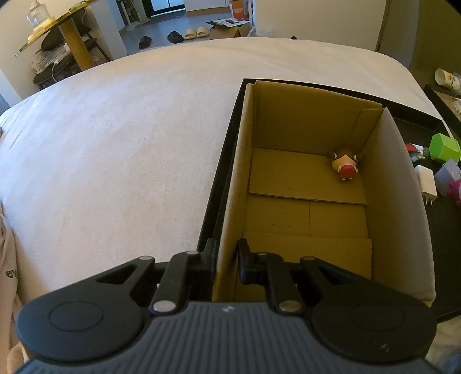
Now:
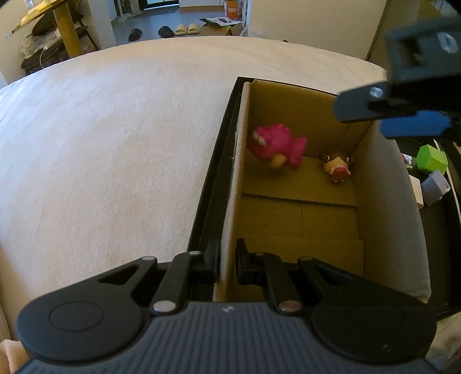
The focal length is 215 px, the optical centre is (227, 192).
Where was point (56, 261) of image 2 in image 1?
[77, 265]
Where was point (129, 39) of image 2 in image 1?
[139, 47]
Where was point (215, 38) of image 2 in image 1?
[221, 41]
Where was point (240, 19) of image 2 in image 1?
[247, 18]
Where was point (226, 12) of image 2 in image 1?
[232, 13]
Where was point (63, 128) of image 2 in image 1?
[80, 140]
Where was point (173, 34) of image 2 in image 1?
[183, 39]
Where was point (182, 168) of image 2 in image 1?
[194, 172]
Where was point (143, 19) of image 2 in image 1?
[151, 26]
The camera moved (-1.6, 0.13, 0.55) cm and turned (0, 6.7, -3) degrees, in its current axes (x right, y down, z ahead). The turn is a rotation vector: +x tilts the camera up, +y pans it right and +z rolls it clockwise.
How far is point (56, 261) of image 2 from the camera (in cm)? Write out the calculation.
Match in image 1: (77, 265)
Lens distortion: too large to triangulate
Depth ≈ 18.2 cm
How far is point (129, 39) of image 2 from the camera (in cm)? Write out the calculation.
Match in image 1: (139, 47)
Lens distortion: too large to triangulate
Depth ≈ 137.6 cm
